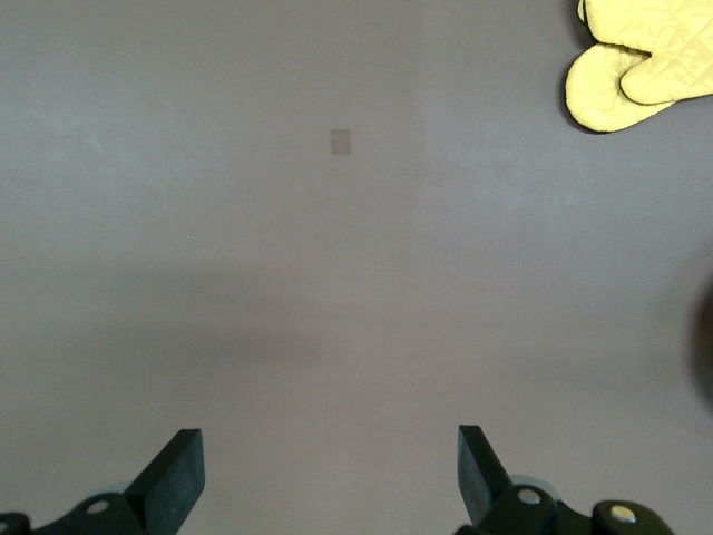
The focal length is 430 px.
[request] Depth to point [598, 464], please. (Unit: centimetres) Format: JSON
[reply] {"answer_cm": 57.0}
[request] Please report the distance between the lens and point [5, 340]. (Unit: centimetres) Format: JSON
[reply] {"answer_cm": 55.4}
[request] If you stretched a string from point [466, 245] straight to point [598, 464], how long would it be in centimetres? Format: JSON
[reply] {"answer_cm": 34.6}
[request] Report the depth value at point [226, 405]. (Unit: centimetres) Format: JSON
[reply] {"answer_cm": 56.4}
